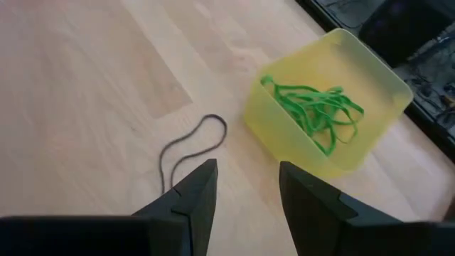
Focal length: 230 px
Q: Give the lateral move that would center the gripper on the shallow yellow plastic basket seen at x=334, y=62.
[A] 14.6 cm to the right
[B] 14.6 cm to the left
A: [A]
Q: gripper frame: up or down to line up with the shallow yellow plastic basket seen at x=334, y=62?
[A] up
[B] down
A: [A]
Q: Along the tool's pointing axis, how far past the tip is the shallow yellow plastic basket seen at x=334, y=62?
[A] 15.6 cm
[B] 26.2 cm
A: [B]
